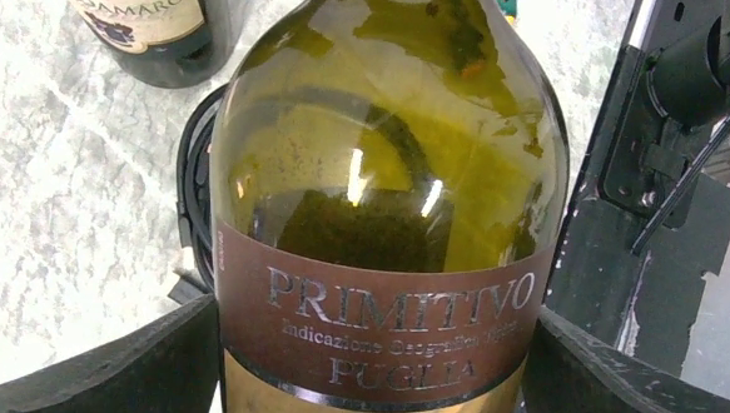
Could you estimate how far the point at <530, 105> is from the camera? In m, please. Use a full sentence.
The camera is separated from the point at <530, 105> by 0.099 m.
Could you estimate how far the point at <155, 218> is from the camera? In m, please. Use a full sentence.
The camera is separated from the point at <155, 218> by 0.328 m.
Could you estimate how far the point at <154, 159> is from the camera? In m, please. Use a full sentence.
The camera is separated from the point at <154, 159> by 0.334 m.
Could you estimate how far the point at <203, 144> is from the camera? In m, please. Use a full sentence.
The camera is separated from the point at <203, 144> by 0.324 m.
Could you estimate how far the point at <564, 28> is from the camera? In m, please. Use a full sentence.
The camera is separated from the point at <564, 28> by 0.392 m.
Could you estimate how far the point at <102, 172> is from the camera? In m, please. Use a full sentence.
The camera is separated from the point at <102, 172> by 0.328 m.
